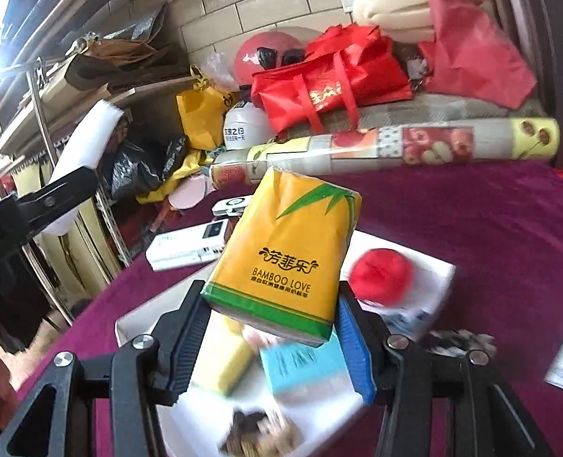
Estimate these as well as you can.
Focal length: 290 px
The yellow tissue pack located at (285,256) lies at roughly 11 cm from the camera.
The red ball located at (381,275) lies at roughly 27 cm from the camera.
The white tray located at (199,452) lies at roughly 18 cm from the camera.
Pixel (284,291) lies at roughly 11 cm from the camera.
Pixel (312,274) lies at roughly 11 cm from the camera.
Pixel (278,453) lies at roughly 16 cm from the camera.
